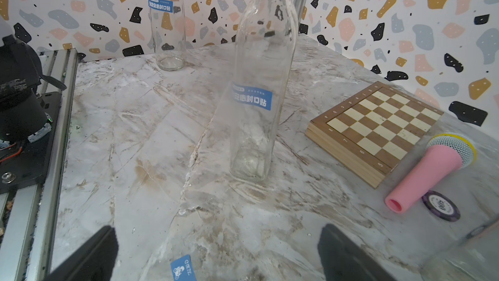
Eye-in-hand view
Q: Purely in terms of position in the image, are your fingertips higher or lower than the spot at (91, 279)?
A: In the image, the fingertips appear higher than the spot at (91, 279).
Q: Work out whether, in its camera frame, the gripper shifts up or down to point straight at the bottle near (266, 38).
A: Nudge it up.
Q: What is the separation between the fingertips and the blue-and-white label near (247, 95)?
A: roughly 14.3 centimetres
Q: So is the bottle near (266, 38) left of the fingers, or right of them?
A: It's right for the bottle near (266, 38).
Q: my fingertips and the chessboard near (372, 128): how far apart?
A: It's 35.5 centimetres.
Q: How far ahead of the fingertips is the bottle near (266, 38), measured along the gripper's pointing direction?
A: It's 13.1 centimetres.
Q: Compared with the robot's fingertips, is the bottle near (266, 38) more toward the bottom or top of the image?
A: The bottle near (266, 38) is nearer the top of the image than the robot's fingertips.
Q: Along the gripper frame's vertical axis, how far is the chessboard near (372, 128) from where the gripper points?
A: Move the gripper 8.5 centimetres down.
